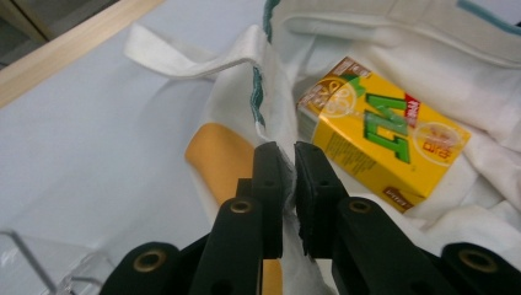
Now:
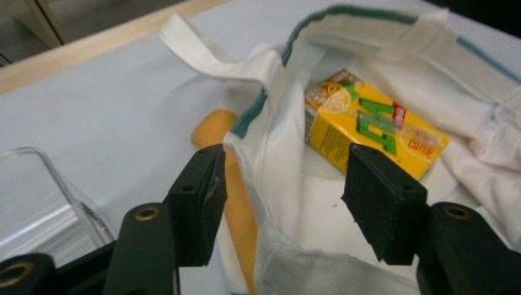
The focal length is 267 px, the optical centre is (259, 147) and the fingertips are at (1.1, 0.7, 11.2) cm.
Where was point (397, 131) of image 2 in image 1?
[410, 131]
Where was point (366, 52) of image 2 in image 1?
[360, 35]
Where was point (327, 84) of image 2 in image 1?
[328, 80]
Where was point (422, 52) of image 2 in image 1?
[421, 24]
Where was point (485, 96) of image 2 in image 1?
[509, 67]
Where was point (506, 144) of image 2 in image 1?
out of view
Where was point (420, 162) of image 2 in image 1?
[437, 168]
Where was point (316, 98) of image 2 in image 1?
[316, 100]
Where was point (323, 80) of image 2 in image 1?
[323, 76]
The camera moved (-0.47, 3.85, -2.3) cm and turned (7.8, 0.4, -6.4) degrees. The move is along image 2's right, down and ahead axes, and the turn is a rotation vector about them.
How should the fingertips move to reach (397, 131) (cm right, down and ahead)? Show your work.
Same point in image 1: (410, 131)
Lens distortion: small
With the camera's turn undone = (410, 131) rotated by (-7.8, -0.4, 6.4) degrees = (407, 184)
Disparity in y = 184 - 131 = 53 px
Pixels from centre = 184 - 147 = 37 px
Depth = (focal length * move down - pixels from centre * move ahead) / disparity = (267 * 3.85 - 37 * (-2.3)) / 53 = (1027.95 - (-85.1)) / 53 = 1113.05 / 53 = 21.0 cm
Right of the camera = (x - centre x) * depth / focal length = (397 - 259) * 21.0 / 267 = 10.9 cm
Down from the camera = (y - centre y) * depth / focal length = (131 - 147) * 21.0 / 267 = -1.3 cm
From the fingertips = (right, down, depth) - fingertips = (10.9, -1.3, 21.0) - (1.1, 0.7, 11.2) = (9.8, -2.0, 9.8) cm
Would closing now pinch that exact spot? no
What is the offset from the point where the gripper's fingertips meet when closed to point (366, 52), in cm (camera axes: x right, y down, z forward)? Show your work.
Same point in image 1: (360, 35)
Lens distortion: small
With the camera's turn undone = (360, 35) rotated by (-7.8, -0.4, 6.4) degrees = (363, 87)
Disparity in y = 87 - 52 = 35 px
Pixels from centre = 87 - 147 = -60 px
Depth = (focal length * move down - pixels from centre * move ahead) / disparity = (267 * 3.85 - (-60) * (-2.3)) / 35 = (1027.95 - 138) / 35 = 889.95 / 35 = 25.4 cm
Right of the camera = (x - centre x) * depth / focal length = (366 - 259) * 25.4 / 267 = 10.2 cm
Down from the camera = (y - centre y) * depth / focal length = (52 - 147) * 25.4 / 267 = -9.0 cm
From the fingertips = (right, down, depth) - fingertips = (10.2, -9.0, 25.4) - (1.1, 0.7, 11.2) = (9.1, -9.7, 14.2) cm
Would closing now pinch that exact spot? no
